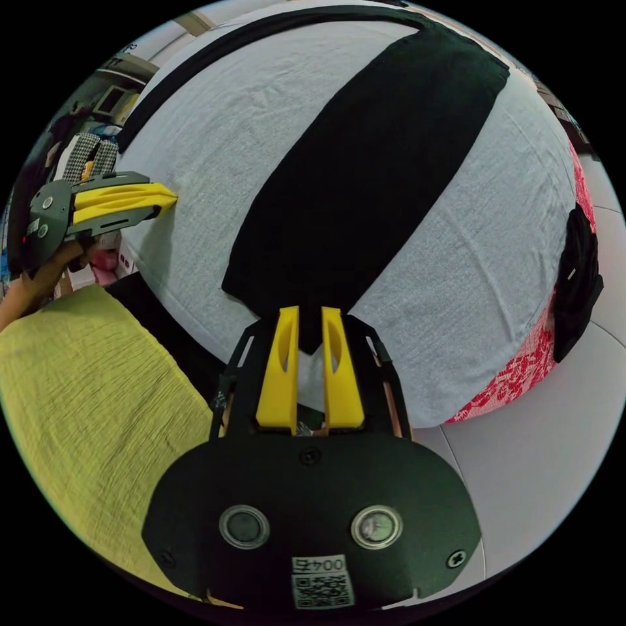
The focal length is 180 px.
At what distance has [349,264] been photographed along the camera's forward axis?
180 millimetres

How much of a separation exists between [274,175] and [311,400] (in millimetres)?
287

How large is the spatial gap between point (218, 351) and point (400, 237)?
0.883 feet

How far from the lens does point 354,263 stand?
0.18 meters

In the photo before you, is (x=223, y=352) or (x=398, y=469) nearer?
(x=398, y=469)

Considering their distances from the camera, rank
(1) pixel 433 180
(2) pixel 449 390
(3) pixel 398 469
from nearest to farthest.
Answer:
(3) pixel 398 469, (1) pixel 433 180, (2) pixel 449 390

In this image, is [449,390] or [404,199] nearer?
[404,199]

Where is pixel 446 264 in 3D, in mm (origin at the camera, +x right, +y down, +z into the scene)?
(152, -61, 167)

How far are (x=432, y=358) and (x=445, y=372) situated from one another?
0.127ft

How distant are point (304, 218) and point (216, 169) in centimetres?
13.2

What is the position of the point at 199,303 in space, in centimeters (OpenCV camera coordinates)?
(-15.0, -2.0, 21.5)

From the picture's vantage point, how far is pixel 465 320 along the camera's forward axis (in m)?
0.18

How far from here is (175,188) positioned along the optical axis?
6.49 inches

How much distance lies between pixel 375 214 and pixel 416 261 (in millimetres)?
66

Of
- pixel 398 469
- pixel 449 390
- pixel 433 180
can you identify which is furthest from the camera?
pixel 449 390

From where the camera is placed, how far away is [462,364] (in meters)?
0.20

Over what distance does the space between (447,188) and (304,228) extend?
17.2 centimetres

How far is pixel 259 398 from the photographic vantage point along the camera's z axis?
67 mm

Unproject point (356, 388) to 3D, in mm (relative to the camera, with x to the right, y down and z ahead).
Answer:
(18, 29, 70)

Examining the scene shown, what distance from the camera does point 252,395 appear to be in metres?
0.07

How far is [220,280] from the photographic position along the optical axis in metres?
0.20

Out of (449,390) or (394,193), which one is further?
(449,390)

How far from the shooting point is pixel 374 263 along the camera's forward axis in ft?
0.58
